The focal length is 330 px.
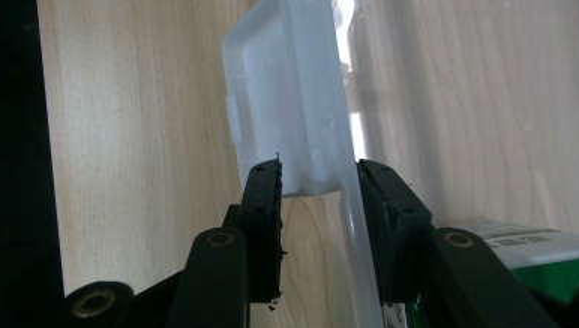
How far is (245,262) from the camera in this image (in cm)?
6.3

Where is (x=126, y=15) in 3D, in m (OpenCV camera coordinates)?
(-0.093, -0.085, 0.186)

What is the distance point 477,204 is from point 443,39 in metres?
0.096

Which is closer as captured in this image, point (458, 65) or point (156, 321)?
point (156, 321)

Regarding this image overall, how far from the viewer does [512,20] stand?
0.189 m

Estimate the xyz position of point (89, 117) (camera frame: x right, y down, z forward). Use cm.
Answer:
(-11.1, -2.6, 18.0)

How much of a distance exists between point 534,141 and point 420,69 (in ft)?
0.249

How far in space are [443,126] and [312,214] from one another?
89 mm

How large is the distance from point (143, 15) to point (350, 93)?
0.414 feet

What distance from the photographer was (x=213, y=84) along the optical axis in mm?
183

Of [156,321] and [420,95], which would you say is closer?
[156,321]

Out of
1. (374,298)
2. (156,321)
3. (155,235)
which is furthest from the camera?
(155,235)

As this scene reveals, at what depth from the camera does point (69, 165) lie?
7.02 inches

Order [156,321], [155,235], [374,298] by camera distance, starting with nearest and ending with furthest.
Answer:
[156,321], [374,298], [155,235]

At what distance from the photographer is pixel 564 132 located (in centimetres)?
18.3

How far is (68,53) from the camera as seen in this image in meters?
0.183

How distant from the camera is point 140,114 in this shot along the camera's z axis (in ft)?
0.595

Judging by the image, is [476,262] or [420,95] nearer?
[476,262]

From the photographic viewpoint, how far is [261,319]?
173mm

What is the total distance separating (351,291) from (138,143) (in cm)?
14.2

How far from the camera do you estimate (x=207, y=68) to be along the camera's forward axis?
0.184 m

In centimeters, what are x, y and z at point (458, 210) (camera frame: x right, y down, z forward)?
(9.3, 2.6, 17.9)
